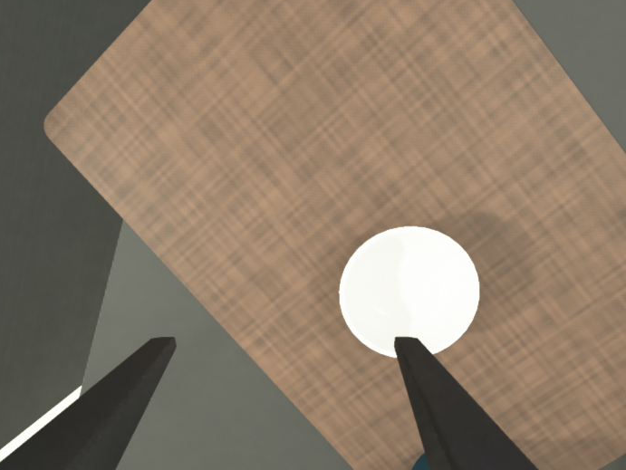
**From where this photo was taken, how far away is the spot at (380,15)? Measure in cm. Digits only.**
19.4

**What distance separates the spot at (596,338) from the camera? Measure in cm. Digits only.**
21.6

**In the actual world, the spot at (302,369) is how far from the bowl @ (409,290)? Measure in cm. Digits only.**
9.8

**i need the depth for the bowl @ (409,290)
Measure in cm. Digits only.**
21.5

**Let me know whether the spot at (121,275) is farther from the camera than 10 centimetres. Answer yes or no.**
yes

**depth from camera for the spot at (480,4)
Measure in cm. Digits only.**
19.0

